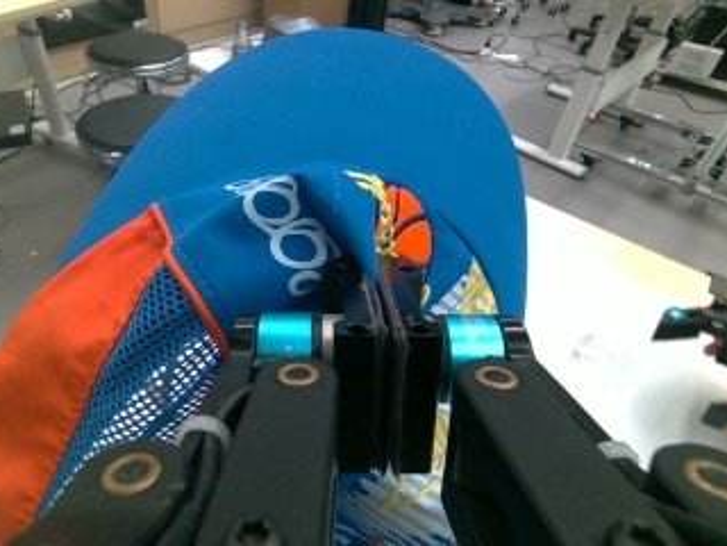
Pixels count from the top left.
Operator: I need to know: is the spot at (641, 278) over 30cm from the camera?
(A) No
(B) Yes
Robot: B
